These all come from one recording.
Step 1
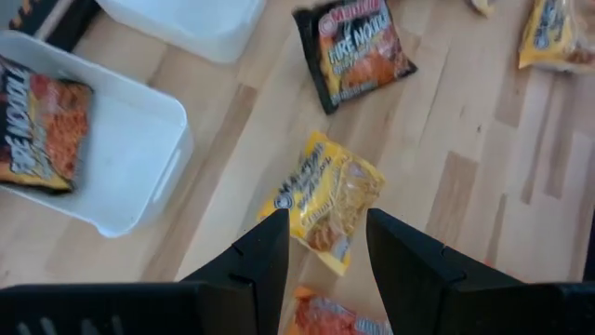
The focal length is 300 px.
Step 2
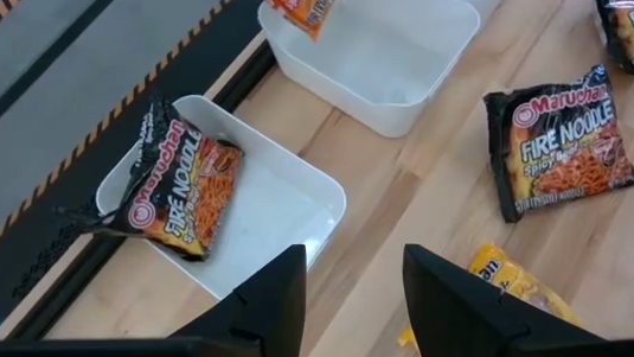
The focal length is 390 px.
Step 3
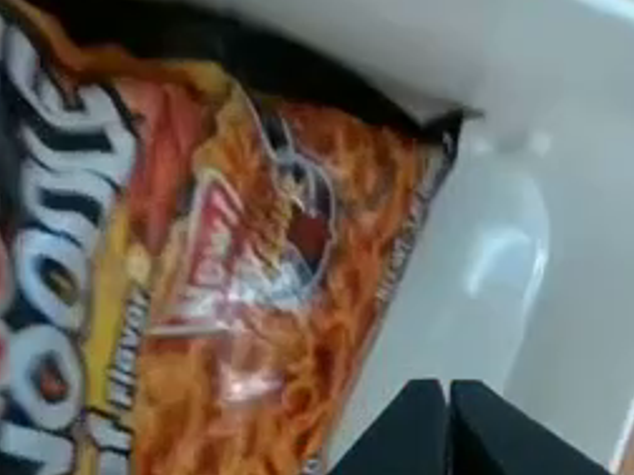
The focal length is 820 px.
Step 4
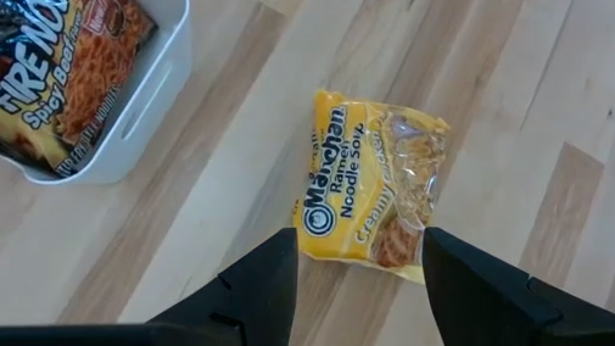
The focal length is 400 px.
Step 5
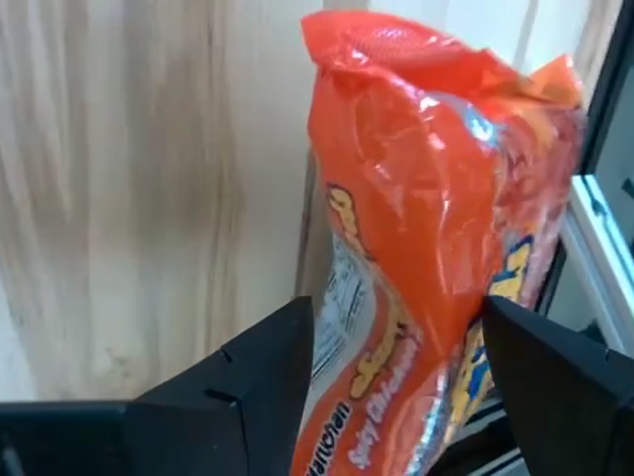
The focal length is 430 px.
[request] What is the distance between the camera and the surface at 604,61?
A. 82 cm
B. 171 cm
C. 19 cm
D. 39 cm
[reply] C.
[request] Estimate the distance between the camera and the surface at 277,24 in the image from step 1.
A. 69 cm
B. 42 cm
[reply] B.
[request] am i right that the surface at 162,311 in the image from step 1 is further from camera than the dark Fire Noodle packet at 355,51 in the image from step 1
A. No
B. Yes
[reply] A.
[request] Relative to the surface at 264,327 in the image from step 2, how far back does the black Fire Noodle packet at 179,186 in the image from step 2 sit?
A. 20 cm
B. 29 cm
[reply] B.
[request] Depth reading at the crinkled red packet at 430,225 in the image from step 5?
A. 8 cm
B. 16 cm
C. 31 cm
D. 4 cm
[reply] A.
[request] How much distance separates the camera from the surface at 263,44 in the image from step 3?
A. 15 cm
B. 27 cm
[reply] A.
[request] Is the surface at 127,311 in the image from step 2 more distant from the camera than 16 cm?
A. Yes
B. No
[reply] A.
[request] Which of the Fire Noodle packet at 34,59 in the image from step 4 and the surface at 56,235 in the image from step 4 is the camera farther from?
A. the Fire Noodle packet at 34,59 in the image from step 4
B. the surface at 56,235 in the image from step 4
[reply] B.
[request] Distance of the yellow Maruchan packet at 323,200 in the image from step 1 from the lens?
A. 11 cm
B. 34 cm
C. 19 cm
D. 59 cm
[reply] B.
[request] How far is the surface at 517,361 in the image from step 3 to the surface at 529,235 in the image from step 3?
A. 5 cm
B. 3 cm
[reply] B.
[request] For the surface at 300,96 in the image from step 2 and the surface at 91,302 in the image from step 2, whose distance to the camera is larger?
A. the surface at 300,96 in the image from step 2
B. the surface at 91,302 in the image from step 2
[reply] A.
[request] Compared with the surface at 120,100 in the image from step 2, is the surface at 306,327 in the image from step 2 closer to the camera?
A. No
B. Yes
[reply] B.
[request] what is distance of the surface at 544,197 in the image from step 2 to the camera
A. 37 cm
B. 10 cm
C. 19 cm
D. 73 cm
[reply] A.
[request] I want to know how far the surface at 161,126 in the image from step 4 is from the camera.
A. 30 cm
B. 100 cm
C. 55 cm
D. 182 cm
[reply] A.
